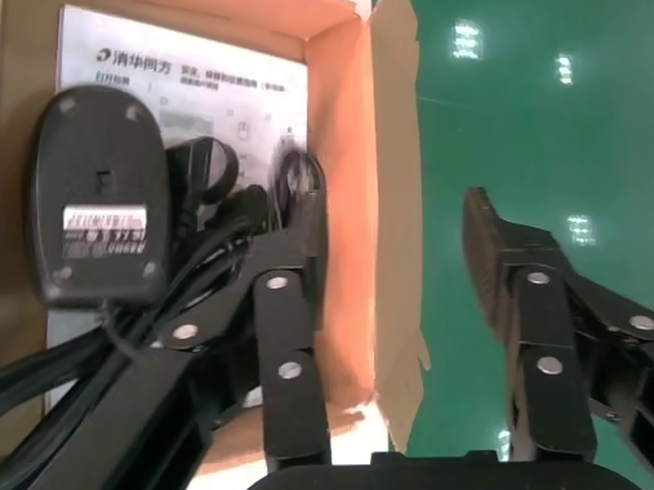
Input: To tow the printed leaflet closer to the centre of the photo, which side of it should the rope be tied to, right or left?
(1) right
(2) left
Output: (1)
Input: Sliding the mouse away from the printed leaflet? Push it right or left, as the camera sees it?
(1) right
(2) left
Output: (2)
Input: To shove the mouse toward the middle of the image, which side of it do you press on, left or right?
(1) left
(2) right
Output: (1)
